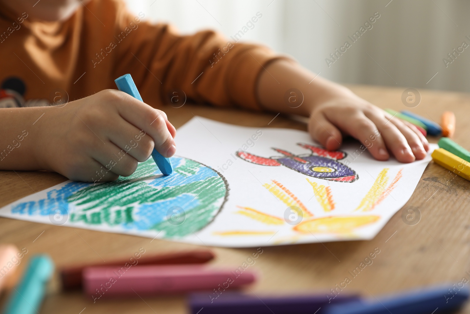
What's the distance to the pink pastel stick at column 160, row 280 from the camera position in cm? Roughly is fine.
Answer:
25 cm
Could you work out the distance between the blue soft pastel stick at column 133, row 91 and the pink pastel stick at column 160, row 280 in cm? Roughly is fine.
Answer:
13 cm
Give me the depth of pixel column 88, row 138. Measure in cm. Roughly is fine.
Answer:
34 cm
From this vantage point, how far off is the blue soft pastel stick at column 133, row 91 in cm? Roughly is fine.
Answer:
35 cm
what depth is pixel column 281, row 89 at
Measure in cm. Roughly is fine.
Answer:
50 cm
